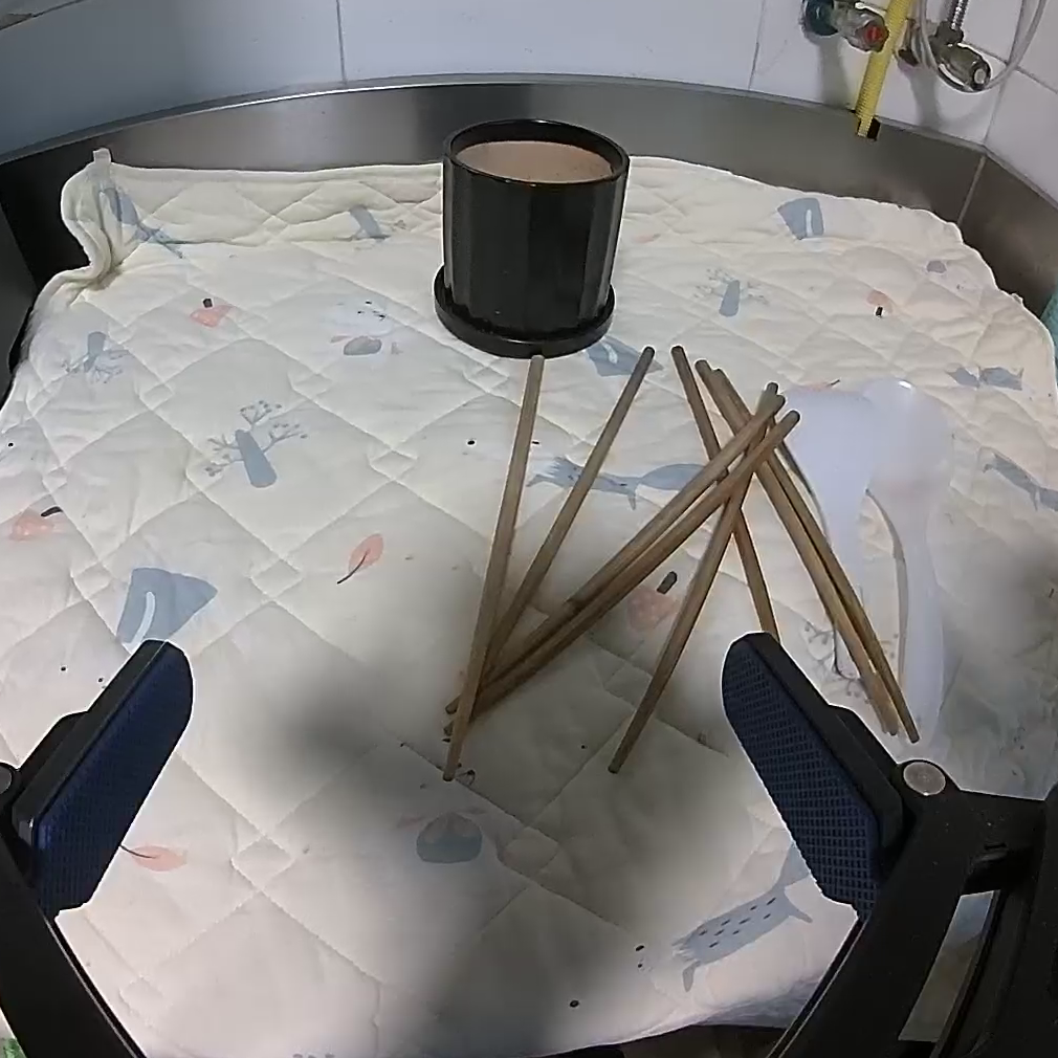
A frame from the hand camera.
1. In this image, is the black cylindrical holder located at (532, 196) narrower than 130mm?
Yes.
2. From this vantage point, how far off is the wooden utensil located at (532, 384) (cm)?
35.5cm.
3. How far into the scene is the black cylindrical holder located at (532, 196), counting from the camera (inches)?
Its depth is about 11.8in.
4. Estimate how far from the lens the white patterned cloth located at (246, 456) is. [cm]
Approximately 32.2cm.
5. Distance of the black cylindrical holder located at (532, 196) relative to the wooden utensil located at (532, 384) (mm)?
They're about 105mm apart.
